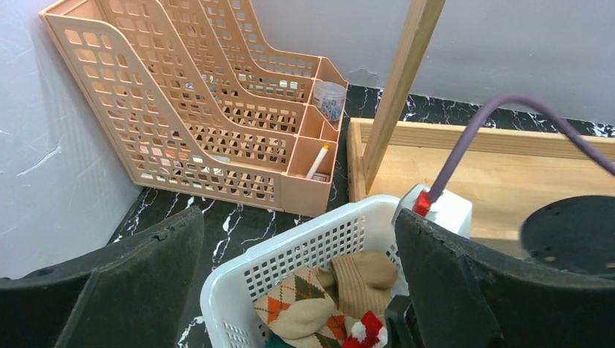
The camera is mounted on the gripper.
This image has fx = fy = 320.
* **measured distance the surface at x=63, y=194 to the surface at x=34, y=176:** 4.8 cm.
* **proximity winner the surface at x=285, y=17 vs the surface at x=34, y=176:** The surface at x=34, y=176.
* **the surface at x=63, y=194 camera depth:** 39.4 cm.
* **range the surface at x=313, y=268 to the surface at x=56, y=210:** 32.6 cm.
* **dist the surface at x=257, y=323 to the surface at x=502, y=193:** 45.3 cm.
